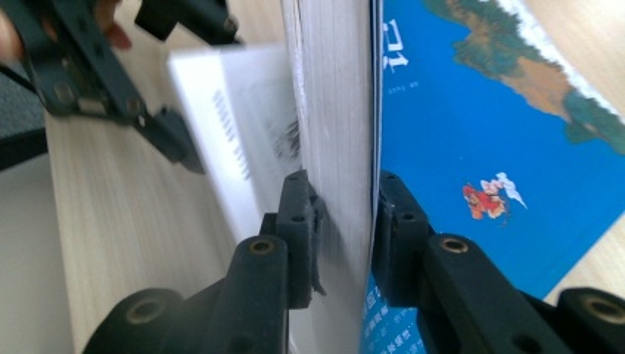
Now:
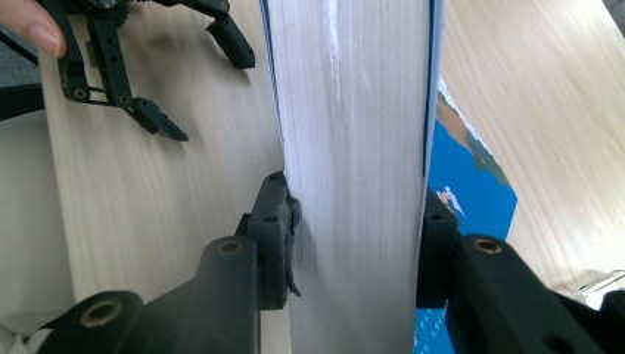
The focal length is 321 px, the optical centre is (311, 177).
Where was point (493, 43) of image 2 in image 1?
[560, 24]
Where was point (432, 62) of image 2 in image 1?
moved
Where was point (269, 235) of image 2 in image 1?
on the gripper
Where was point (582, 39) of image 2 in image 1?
out of view
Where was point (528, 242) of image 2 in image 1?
out of view
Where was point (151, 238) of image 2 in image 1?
hidden
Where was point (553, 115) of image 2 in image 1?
out of view
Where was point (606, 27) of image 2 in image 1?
out of view
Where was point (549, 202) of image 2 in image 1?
out of view
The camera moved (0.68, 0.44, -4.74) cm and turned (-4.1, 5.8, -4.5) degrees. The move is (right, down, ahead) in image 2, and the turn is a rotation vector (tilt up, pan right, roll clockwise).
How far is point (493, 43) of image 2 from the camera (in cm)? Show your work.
In image 1: (560, 24)
Lens distortion: small
Without the rotation = (560, 24) rotated by (4.1, -5.8, 4.5) degrees = (530, 25)
Parallax in x = 530 − 493 = 37 px
Pixels from centre = 530 − 311 = 219 px
Depth = (focal length × move right − pixels from centre × move ahead) / parallax = (321 × 0.68 − 219 × (-4.74)) / 37 = (218.28 − (-1038.06)) / 37 = 1256.34 / 37 = 34.0 cm
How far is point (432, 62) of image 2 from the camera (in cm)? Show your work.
In image 1: it moved, so can't triangulate
Estimated depth ≈ 6.9 cm
